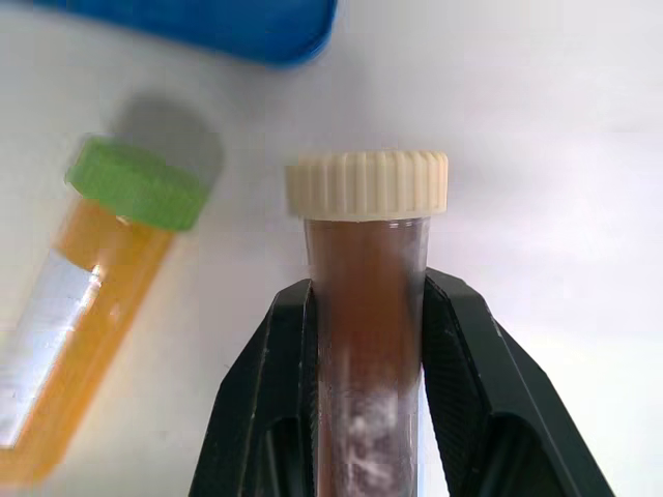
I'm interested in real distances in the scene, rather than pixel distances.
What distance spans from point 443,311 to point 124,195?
0.278 ft

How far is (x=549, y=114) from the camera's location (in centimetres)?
13.0

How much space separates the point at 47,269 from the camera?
5.15 inches

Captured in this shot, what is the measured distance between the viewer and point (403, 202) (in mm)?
75

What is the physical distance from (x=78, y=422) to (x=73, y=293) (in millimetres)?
45

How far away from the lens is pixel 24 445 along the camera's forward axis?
0.120m

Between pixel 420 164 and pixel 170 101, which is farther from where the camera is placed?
pixel 170 101

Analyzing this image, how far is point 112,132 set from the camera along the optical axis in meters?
0.126

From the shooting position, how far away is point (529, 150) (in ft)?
0.428

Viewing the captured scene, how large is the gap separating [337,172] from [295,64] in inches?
2.57

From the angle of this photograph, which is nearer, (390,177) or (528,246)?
(390,177)

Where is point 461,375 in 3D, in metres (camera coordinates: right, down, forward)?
(0.022, 0.020, 0.066)

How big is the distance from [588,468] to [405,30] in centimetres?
12.0

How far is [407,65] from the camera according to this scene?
127 mm

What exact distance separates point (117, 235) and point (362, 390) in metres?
0.077

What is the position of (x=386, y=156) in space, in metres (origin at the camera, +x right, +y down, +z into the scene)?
(0.011, -0.017, 0.074)

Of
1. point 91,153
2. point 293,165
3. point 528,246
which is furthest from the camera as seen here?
point 528,246

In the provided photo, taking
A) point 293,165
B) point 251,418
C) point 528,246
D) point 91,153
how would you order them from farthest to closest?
point 528,246 → point 91,153 → point 293,165 → point 251,418

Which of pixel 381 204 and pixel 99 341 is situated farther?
pixel 99 341

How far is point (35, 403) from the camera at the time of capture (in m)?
0.117

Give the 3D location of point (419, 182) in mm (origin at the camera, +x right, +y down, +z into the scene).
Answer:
(17, -12, 76)

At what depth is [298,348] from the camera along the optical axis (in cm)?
6.8
